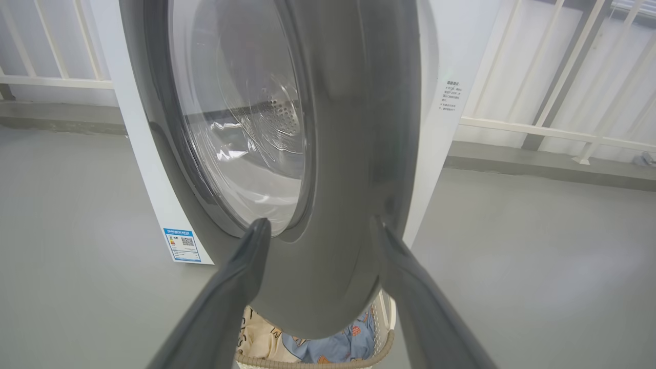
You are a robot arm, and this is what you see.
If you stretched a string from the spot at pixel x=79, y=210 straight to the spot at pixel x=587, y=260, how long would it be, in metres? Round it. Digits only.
1.57
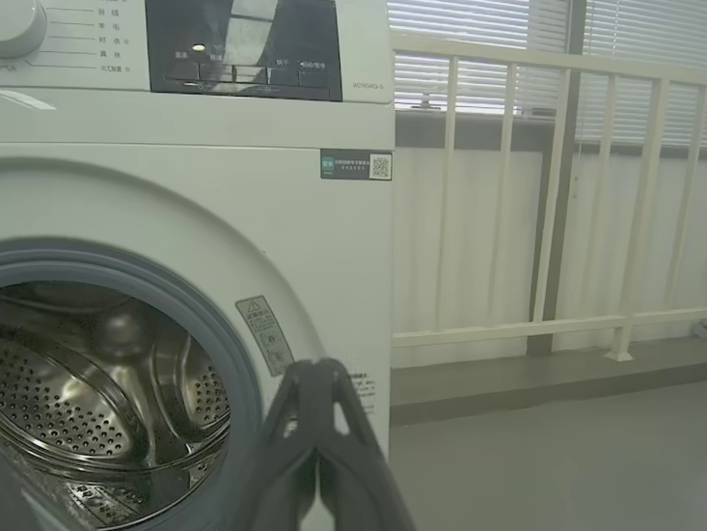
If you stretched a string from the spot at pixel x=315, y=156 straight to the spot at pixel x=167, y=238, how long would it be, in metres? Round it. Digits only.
0.13
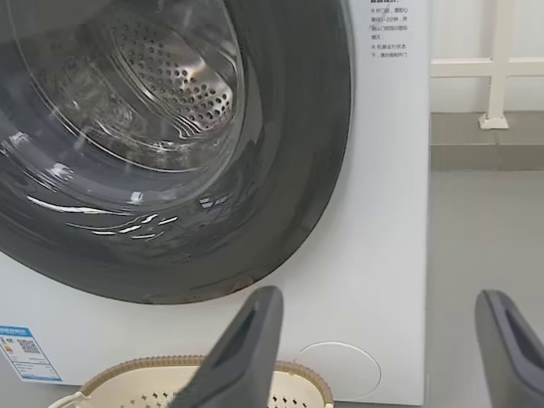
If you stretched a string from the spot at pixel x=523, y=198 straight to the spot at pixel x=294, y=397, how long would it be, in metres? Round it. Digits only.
0.72
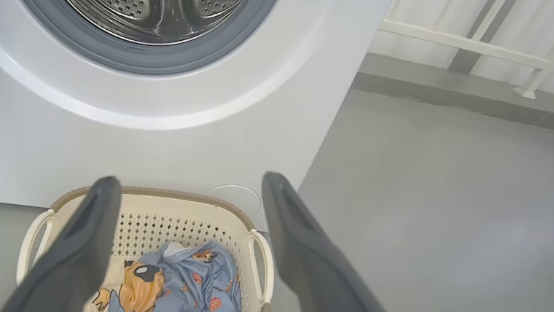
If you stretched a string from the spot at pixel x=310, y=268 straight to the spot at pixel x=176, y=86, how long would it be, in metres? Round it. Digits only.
0.42
